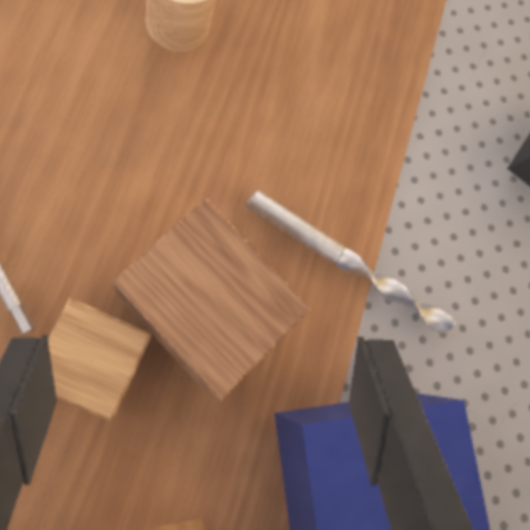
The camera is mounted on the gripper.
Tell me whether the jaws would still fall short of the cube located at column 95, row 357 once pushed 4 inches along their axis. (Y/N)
N

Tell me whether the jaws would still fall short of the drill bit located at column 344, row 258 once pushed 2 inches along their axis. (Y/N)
Y

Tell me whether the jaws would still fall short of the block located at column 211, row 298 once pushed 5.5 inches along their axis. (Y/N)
N

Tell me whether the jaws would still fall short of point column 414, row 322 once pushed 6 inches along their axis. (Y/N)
N

